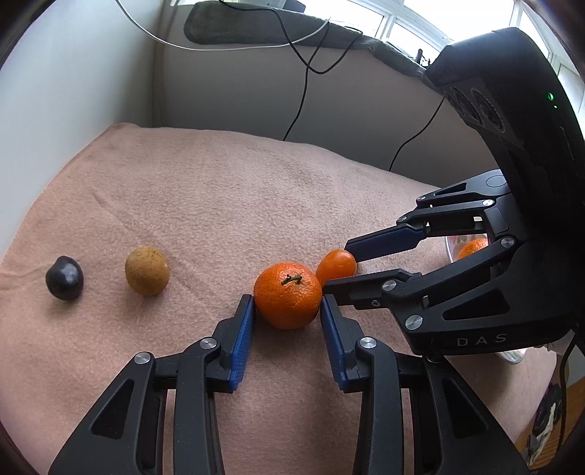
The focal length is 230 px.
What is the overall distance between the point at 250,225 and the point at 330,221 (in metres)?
0.066

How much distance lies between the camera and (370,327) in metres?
0.133

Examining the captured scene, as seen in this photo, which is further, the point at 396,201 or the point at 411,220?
the point at 396,201

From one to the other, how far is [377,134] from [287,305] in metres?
0.409

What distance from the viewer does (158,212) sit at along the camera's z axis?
0.479 feet

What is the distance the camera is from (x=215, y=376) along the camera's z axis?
2.48 inches

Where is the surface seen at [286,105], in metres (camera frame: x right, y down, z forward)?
(-0.003, -0.237, 0.337)

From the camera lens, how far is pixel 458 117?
342 millimetres

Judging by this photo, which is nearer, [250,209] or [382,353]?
[382,353]

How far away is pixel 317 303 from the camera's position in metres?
0.112

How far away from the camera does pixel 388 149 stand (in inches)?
16.01

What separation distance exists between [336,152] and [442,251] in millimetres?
286

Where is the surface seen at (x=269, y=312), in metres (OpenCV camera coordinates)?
(-0.009, 0.035, 0.107)

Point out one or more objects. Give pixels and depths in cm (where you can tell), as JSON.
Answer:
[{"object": "bowl", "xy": [450, 249]}, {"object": "tan round fruit", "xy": [147, 270], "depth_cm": 9.9}, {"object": "dark glossy fruit", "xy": [64, 278]}, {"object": "large mandarin", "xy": [288, 294], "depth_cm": 10.6}, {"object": "pink blanket", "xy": [219, 205], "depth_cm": 16.6}]

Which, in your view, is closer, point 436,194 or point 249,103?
point 436,194

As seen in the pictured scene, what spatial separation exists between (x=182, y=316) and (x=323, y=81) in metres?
0.387

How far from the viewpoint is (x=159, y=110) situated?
0.322 m

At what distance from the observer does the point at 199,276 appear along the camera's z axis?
0.126 meters
